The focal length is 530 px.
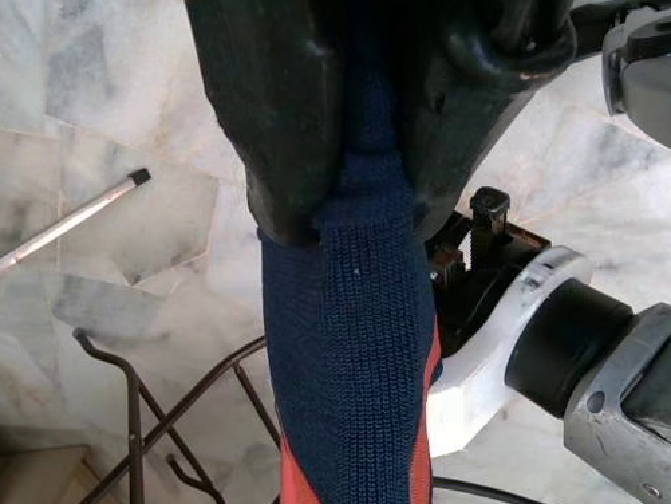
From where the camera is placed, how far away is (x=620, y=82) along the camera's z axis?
0.480 metres

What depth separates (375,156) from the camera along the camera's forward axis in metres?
0.069

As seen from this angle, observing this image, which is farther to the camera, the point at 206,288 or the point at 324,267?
the point at 206,288

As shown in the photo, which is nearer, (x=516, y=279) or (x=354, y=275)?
(x=354, y=275)

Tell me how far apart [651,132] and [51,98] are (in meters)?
0.854

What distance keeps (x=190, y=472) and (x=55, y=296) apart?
1.882ft

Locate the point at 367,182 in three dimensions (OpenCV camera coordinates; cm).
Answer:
(0.4, -0.9, 6.9)

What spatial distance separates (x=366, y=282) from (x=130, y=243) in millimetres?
995

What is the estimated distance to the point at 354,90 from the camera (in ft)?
0.215

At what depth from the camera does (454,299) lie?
0.725 ft

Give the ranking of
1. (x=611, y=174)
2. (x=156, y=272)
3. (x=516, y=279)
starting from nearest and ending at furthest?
1. (x=516, y=279)
2. (x=611, y=174)
3. (x=156, y=272)

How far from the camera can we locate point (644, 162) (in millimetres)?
812

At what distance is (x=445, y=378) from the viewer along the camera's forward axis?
19.8 cm

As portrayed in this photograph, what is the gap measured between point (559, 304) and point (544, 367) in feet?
0.083

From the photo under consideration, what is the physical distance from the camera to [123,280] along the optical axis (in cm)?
103.3

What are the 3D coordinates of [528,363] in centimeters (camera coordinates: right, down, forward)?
(7.7, 4.5, 21.2)

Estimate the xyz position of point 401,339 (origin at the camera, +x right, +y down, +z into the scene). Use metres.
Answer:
(0.009, 0.012, 0.072)

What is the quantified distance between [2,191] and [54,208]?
103 mm

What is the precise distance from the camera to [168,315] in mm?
1069

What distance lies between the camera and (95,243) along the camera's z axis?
99.4 cm

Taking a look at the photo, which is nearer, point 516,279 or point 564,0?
point 564,0

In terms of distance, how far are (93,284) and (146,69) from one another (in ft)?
1.499

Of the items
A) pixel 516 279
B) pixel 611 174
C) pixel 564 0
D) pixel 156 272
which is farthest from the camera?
pixel 156 272
